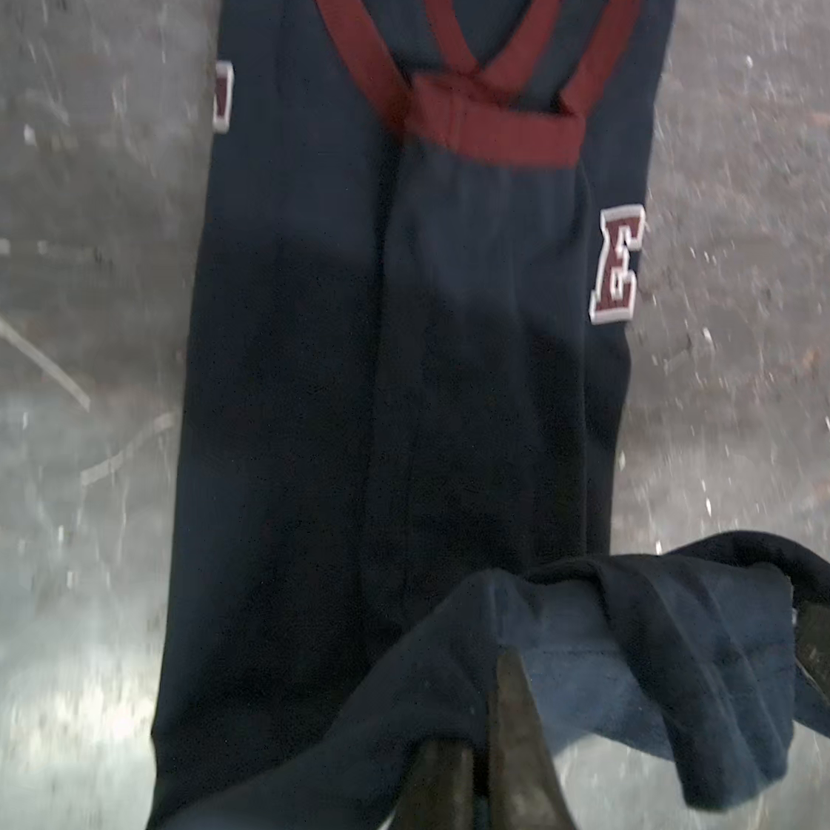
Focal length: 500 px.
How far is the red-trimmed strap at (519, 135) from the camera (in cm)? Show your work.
Actual size ≈ 8.0 cm
Opposite edges: (412, 100), (578, 155)
Apparent size = sqrt((578 - 412)^2 + (155 - 100)^2) = 175 px
Depth = focal length * actual size / apparent size = 500 * 8.0 / 175 = 22.9 cm
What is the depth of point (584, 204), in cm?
24.3
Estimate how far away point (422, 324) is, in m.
0.206
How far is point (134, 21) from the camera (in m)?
0.170
